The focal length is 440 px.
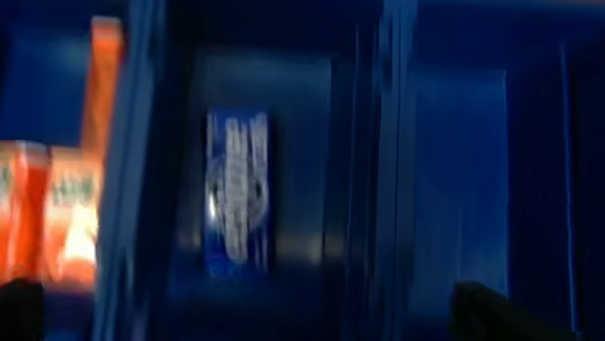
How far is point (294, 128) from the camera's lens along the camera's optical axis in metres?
0.25

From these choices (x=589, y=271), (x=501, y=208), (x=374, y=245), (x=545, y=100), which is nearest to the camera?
(x=374, y=245)

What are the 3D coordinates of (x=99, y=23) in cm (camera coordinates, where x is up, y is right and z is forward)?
(7.4, -10.2, 20.4)

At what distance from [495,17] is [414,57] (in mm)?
50

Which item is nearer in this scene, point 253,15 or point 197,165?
point 253,15

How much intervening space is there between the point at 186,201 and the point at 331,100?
0.10 m

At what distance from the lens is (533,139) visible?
23.7 cm

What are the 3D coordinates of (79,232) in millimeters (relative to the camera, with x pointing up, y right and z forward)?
(-31, -110, 205)

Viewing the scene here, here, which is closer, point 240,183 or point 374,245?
point 374,245

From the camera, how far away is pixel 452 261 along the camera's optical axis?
0.25m

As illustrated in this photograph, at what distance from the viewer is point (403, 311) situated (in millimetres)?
173

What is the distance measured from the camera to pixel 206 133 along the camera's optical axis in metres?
0.22

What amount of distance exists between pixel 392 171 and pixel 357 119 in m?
0.04

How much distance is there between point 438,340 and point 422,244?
4.9cm

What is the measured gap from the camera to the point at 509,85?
10.35 inches

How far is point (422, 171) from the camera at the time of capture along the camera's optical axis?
0.845 ft

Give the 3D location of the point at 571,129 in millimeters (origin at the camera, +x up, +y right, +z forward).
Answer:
(19, 122, 213)

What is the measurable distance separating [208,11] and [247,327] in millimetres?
156

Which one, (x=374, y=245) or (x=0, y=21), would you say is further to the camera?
(x=0, y=21)

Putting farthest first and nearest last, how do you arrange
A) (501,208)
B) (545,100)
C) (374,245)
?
(501,208)
(545,100)
(374,245)

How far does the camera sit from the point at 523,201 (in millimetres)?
245

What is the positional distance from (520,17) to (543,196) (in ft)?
0.29

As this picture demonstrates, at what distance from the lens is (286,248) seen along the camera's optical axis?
0.789ft
